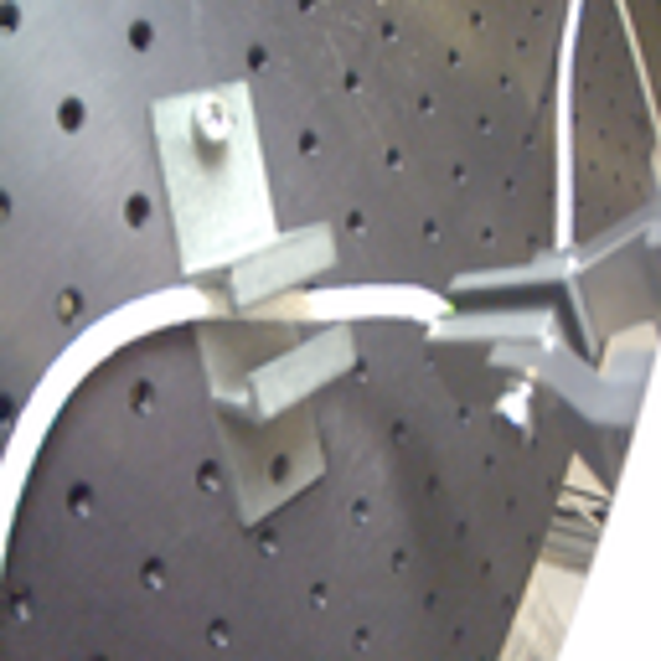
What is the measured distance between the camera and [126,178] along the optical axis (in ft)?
0.421

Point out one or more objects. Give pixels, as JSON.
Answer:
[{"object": "cable", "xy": [121, 327]}]

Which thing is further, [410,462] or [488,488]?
[488,488]

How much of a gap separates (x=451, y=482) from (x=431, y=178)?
88mm

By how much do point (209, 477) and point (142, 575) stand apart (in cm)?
2.9

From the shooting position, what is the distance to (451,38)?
8.11 inches

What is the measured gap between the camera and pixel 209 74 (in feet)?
0.464

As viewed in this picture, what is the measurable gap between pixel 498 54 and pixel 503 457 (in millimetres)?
136

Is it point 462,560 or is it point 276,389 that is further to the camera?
point 462,560

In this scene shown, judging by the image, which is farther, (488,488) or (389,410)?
(488,488)

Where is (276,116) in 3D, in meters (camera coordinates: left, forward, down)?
(0.018, 0.155, -0.049)

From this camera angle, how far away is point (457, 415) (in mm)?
207

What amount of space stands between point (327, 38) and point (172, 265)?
0.253ft

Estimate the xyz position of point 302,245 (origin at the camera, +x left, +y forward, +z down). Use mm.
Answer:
(8, 127, -16)

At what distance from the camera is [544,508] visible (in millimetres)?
252

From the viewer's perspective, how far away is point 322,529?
16.8 cm

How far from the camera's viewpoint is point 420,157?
19.4 centimetres

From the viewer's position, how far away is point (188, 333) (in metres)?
0.140
